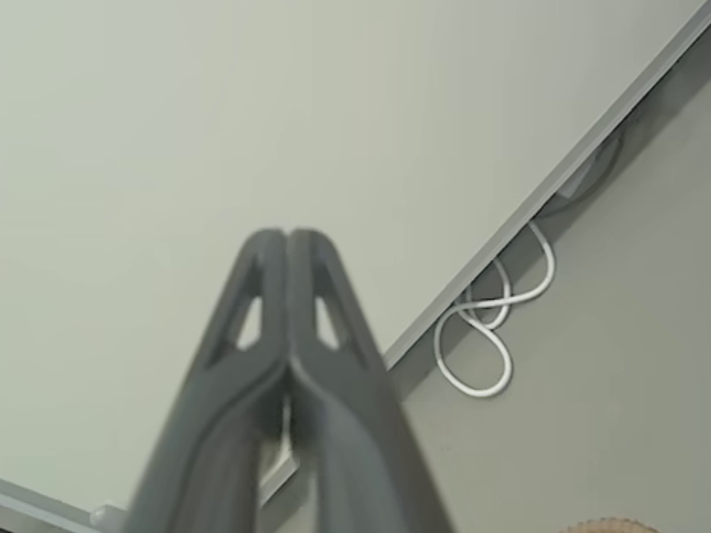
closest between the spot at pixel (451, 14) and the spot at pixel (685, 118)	spot at pixel (451, 14)
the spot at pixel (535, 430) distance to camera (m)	0.775
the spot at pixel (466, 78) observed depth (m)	0.721
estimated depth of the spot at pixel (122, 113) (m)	0.683
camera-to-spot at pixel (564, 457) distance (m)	0.730
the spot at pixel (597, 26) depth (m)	0.715
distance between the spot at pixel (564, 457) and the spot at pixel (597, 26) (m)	0.410
